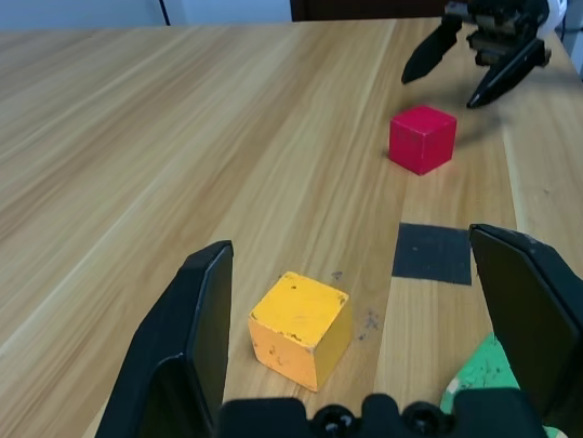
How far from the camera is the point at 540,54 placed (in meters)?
0.365

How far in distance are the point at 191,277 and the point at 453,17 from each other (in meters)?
0.407

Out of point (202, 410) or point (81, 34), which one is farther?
point (81, 34)

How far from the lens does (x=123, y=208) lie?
368mm

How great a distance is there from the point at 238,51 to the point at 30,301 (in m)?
0.496

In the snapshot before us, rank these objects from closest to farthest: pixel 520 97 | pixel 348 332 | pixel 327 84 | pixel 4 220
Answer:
pixel 348 332 → pixel 4 220 → pixel 520 97 → pixel 327 84

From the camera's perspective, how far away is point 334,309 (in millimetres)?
211

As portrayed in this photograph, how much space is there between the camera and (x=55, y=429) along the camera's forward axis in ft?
0.701

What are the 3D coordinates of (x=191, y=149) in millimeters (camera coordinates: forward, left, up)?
(439, 101, 70)

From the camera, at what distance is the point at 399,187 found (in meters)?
0.353

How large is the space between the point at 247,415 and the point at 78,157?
454 mm

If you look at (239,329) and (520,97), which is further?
(520,97)

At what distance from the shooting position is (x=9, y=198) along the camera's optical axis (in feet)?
1.305

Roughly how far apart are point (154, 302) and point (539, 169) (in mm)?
321

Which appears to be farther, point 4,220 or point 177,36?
point 177,36

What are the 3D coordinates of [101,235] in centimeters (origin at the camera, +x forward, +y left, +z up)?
(34.1, 15.1, -1.3)

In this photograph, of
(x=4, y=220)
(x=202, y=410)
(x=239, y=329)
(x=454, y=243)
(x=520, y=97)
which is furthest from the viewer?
(x=520, y=97)

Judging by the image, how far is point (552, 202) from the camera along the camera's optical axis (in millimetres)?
316

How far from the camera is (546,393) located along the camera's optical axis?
82 mm

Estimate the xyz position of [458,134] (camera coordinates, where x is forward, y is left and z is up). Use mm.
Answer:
(410, -162, 81)

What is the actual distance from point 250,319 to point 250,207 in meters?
0.153

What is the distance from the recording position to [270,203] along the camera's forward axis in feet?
1.157

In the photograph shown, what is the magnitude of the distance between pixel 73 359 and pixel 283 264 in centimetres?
14.1
